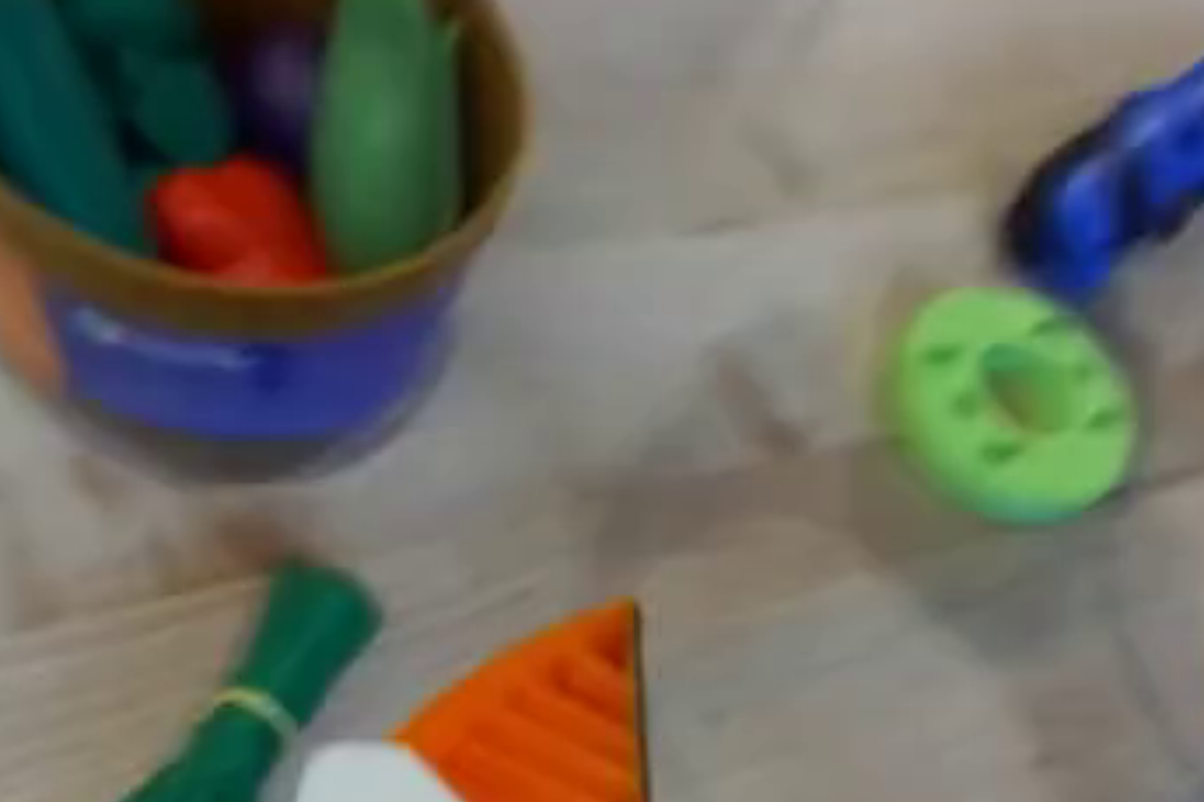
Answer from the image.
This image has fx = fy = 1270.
(1) For my lab report, what is the width of the green disc located at (x=1006, y=390)? [centimetres] A rough figure will do. Don't use digits.
Solution: Nine centimetres.
